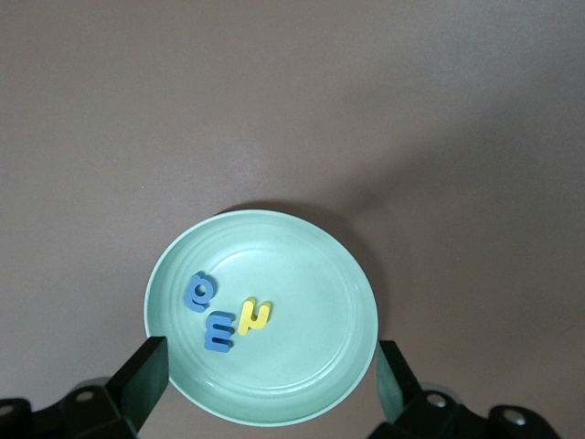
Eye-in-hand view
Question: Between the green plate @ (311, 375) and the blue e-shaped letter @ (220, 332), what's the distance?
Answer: 9.2 cm

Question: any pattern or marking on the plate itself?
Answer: No printed pattern, just faint circular ridges around its rim and center.

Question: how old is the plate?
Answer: Can't tell the plate's age from a photo.

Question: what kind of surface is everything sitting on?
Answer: A plain, smooth-looking grayish-brown surface.

